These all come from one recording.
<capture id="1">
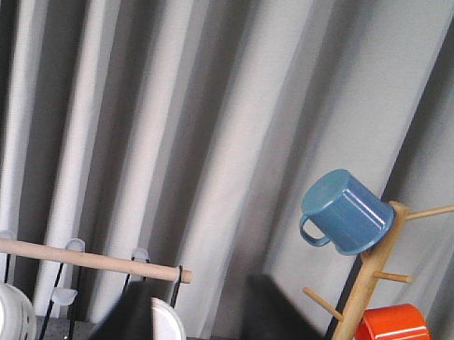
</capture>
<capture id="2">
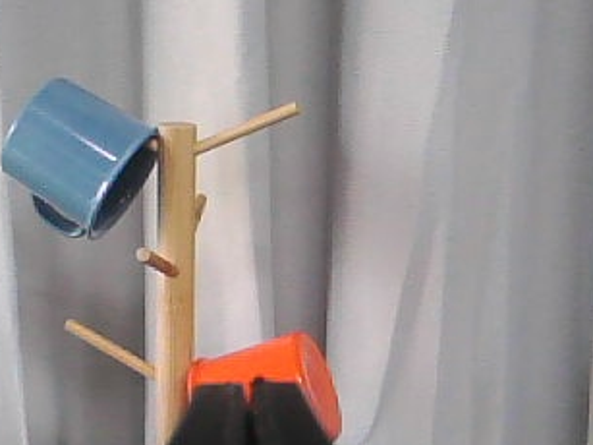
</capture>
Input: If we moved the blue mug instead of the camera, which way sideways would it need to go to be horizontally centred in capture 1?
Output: left
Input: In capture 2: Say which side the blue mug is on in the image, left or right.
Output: left
